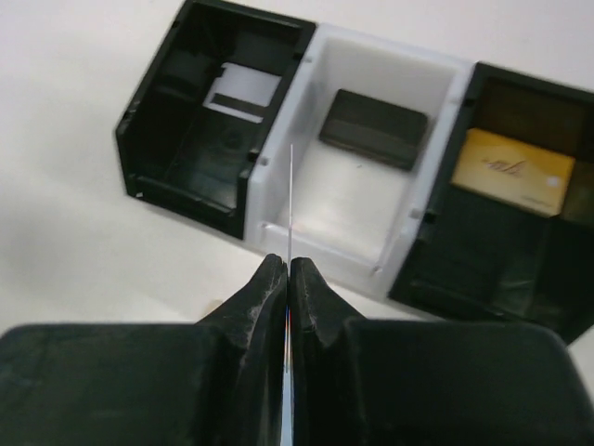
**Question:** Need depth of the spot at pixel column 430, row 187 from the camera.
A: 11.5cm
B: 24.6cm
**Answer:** B: 24.6cm

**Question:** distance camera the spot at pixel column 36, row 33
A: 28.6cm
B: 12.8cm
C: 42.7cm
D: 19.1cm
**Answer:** C: 42.7cm

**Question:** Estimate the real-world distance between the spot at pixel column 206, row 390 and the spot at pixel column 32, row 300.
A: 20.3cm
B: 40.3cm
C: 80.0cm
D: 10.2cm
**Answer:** B: 40.3cm

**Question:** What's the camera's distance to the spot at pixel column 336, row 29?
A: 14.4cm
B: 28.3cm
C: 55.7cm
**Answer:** B: 28.3cm

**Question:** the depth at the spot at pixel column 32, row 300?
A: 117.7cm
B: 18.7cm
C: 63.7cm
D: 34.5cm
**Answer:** D: 34.5cm

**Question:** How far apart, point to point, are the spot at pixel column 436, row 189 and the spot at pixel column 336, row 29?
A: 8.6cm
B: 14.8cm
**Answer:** B: 14.8cm

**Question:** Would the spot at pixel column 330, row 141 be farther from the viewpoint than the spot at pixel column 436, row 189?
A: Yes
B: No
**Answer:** A: Yes

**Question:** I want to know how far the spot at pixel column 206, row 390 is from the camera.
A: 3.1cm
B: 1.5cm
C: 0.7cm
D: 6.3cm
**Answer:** A: 3.1cm

